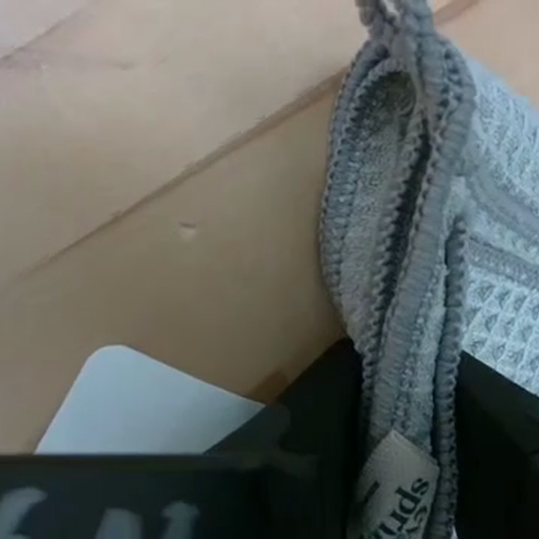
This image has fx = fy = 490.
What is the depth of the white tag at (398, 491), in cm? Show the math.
Real span: about 1.3 cm
Edge pixels: (358, 481), (432, 501)
Span in pixels = sqrt((432 - 358)^2 + (501 - 481)^2) = 77 px
Distance = focal length * real span / span in pixels = 490 * 1.3 / 77 = 8.3 cm
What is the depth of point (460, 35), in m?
0.11
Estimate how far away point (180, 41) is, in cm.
8.0
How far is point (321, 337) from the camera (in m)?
0.10
